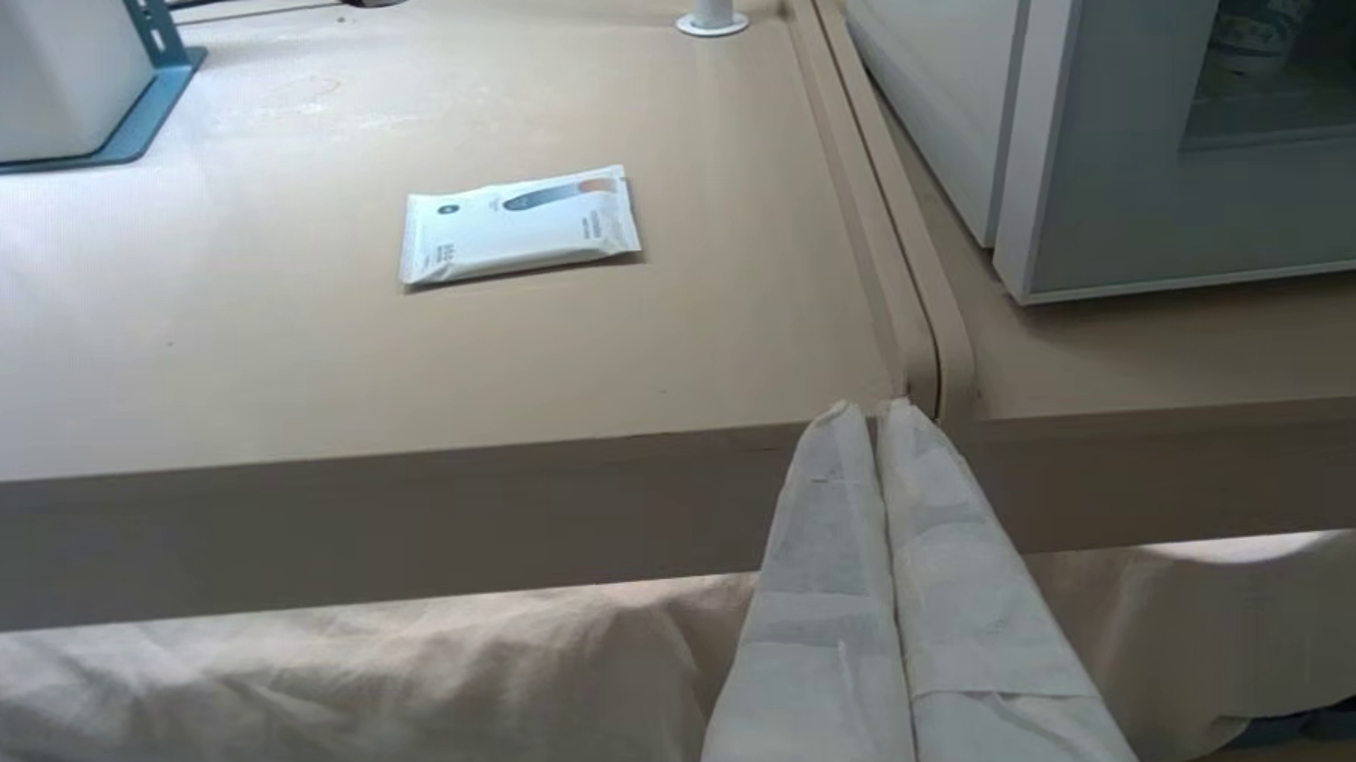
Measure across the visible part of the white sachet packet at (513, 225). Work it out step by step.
True size ≈ 12.4 cm
Opposite edges: (403, 242), (630, 209)
Size in pixels = √((630 - 403)² + (242 - 209)²) = 229 px
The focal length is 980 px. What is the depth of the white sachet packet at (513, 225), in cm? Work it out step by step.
Distance = focal length · true size / size in pixels = 980 · 12.4 / 229 = 53.1 cm
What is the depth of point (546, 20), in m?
0.792
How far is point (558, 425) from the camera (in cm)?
42.0
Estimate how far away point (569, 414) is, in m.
0.425
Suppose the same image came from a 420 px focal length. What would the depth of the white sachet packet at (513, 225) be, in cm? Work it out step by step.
Distance = focal length · true size / size in pixels = 420 · 12.4 / 229 = 22.7 cm
